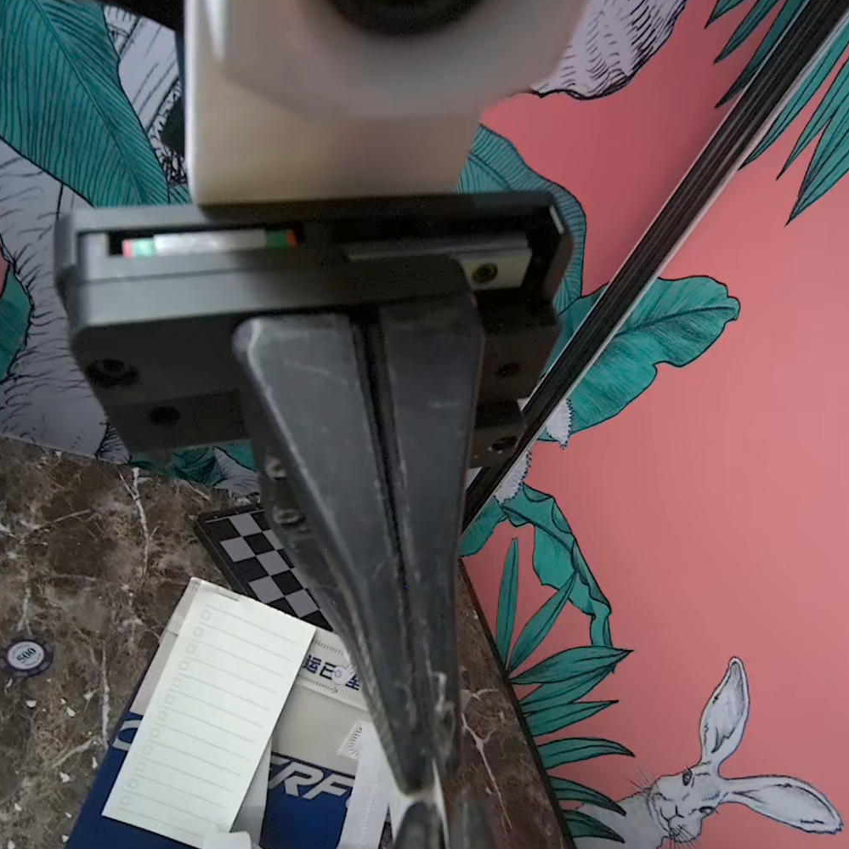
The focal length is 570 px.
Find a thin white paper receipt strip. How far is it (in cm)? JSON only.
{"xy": [197, 750], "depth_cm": 33.2}
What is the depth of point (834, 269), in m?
0.622
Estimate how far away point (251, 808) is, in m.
0.350
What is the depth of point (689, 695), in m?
0.655
